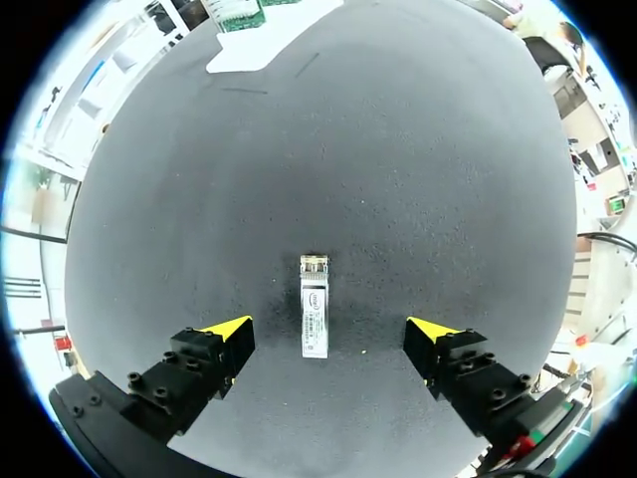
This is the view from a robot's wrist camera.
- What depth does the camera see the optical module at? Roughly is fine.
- 4 inches
